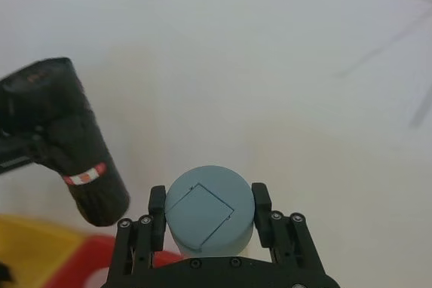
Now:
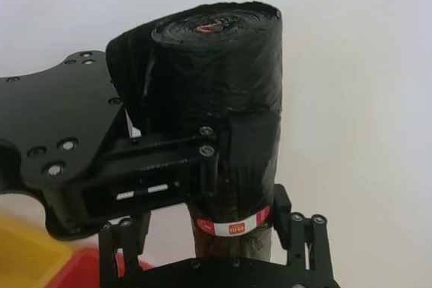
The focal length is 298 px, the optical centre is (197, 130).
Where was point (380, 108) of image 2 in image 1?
[271, 110]
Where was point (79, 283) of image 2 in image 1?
[86, 261]
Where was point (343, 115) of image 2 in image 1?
[248, 117]
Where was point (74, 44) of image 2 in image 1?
hidden
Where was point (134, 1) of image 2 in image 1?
[100, 53]
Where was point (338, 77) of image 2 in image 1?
[239, 91]
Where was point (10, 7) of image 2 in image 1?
[19, 64]
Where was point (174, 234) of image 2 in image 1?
hidden
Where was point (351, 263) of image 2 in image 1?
hidden
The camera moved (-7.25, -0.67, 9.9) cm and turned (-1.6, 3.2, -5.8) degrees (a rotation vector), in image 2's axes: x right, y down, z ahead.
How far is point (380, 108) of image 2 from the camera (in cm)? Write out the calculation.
Match in image 1: (271, 110)
Lens distortion: small
With the camera's turn undone = (271, 110) rotated by (1.6, -3.2, 5.8) degrees = (256, 109)
Parallax in x = 256 − 380 = -124 px
Pixels from centre = 256 − 197 = 59 px
Depth = (focal length × move right − pixels from centre × move ahead) ÷ parallax = (298 × (-7.25) − 59 × 9.9) ÷ (-124) = (-2160.5 − 584.1) ÷ (-124) = -2744.6 ÷ (-124) = 22.1 cm
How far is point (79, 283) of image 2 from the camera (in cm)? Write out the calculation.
Match in image 1: (86, 261)
Lens distortion: small
With the camera's turn undone = (86, 261) rotated by (1.6, -3.2, 5.8) degrees = (55, 241)
Parallax in y = 241 − 283 = -42 px
Pixels from centre = 241 − 130 = 111 px
Depth = (focal length × move down − pixels from centre × move ahead) ÷ parallax = (298 × (-0.67) − 111 × 9.9) ÷ (-42) = (-199.66 − 1098.9) ÷ (-42) = -1298.56 ÷ (-42) = 30.9 cm
